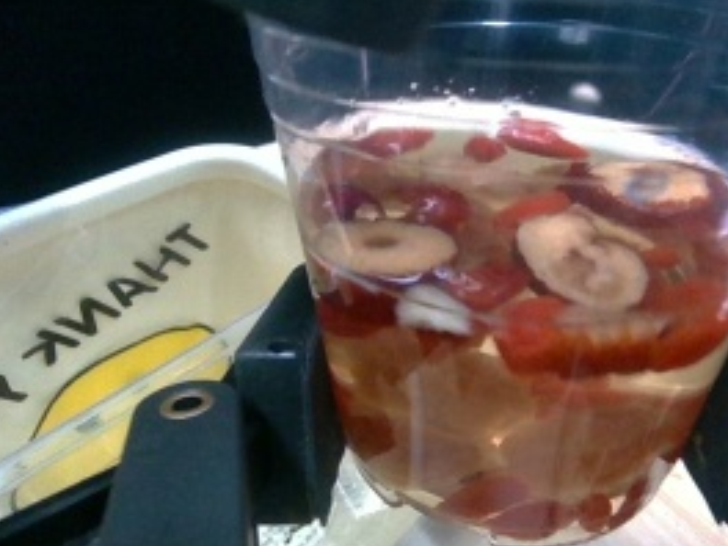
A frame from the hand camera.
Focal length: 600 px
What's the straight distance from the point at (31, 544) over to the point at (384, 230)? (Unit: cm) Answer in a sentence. From the point at (31, 544) to the point at (384, 230) it is 5.1 centimeters.
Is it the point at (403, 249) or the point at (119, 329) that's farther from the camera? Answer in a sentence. Depth comparison of the point at (403, 249) and the point at (119, 329): the farther is the point at (119, 329).
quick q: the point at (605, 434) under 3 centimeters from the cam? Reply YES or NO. NO.
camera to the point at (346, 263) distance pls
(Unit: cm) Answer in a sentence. From the viewpoint of this photo, the point at (346, 263) is 6.8 centimeters away.
